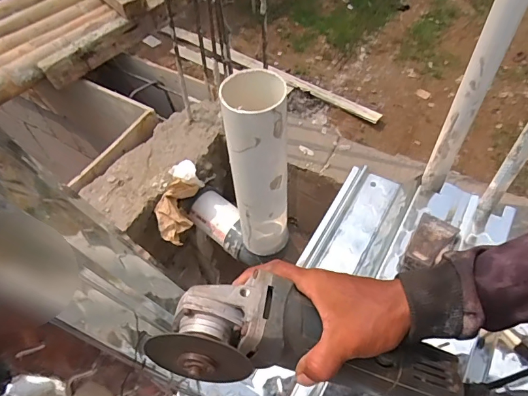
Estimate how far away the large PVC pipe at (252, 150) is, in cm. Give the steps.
Edge pixels: (252, 68), (254, 254)
True span ≈ 25.8 cm
Span in pixels = √((254 - 252)² + (254 - 68)²) = 186 px
Focal length ≈ 410 px
Depth = focal length · true span / span in pixels = 410 · 25.8 / 186 = 56.9 cm
